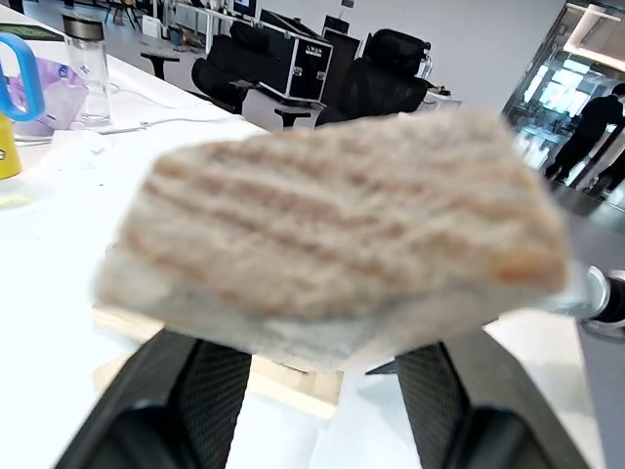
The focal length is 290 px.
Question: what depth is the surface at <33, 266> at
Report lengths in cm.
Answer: 32 cm

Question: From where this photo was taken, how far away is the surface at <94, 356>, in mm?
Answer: 261 mm

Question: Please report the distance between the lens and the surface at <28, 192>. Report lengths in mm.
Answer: 405 mm

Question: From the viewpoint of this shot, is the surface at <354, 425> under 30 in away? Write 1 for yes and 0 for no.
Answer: 1

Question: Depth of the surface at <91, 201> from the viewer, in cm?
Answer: 42 cm

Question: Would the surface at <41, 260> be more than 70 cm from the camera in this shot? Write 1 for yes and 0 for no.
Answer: 0

